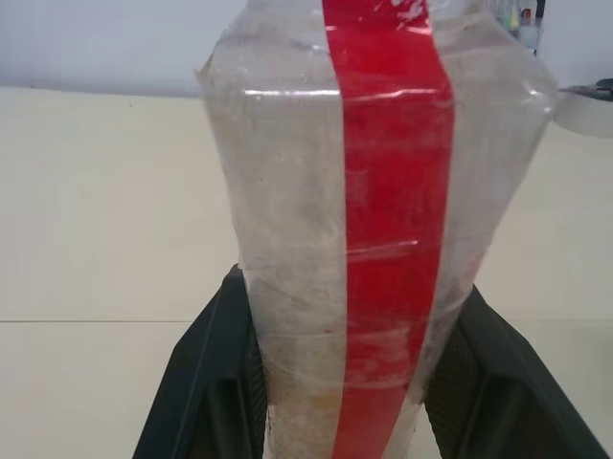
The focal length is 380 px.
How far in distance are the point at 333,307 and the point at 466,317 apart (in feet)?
0.076

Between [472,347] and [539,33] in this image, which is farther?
[539,33]

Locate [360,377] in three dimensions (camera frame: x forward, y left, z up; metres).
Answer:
(0.063, -0.009, -0.024)

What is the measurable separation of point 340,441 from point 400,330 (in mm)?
28

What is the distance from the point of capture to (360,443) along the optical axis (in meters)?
0.071

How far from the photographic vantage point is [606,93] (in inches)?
19.32

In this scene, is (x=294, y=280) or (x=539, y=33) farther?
(x=539, y=33)

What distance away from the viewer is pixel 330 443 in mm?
72

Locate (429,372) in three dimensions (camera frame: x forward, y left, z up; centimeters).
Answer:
(6.7, -2.2, -2.5)

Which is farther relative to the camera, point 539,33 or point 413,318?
point 539,33

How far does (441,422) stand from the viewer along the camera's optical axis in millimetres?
66

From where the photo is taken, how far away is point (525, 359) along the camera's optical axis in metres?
0.061

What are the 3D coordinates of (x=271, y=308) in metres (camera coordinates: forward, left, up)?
(0.062, 0.006, -0.013)

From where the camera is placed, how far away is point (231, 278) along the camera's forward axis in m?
0.071

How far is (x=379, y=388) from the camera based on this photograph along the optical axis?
0.213ft

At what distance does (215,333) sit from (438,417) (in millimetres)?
42

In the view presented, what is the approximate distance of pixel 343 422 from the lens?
69 millimetres

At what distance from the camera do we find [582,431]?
56 millimetres
